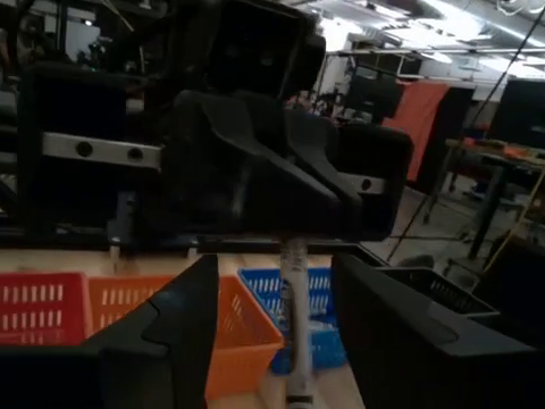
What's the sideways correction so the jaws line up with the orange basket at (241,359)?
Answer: 0.3 inches to the left.
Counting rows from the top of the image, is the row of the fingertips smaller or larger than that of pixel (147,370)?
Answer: Smaller.
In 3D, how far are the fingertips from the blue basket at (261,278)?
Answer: Roughly 12.3 inches.
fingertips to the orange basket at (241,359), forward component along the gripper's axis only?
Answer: Roughly 5.2 inches.
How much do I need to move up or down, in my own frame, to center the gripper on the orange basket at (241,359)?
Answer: 6.2 inches down.
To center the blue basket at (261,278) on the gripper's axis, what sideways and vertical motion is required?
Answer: 0.6 inches to the right and 6.6 inches down.
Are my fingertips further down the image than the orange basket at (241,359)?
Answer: No.
